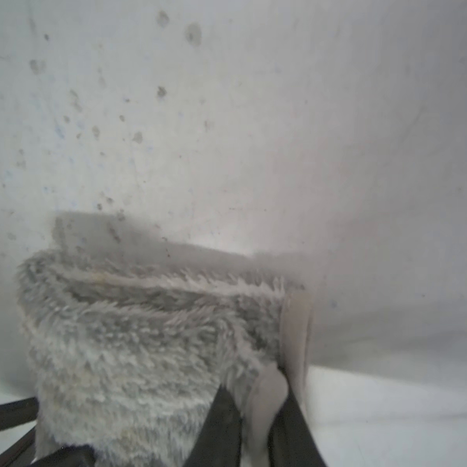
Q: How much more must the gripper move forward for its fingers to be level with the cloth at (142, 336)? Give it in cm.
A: Roughly 0.5cm.
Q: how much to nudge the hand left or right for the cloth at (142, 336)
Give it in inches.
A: Should be 1.6in left.
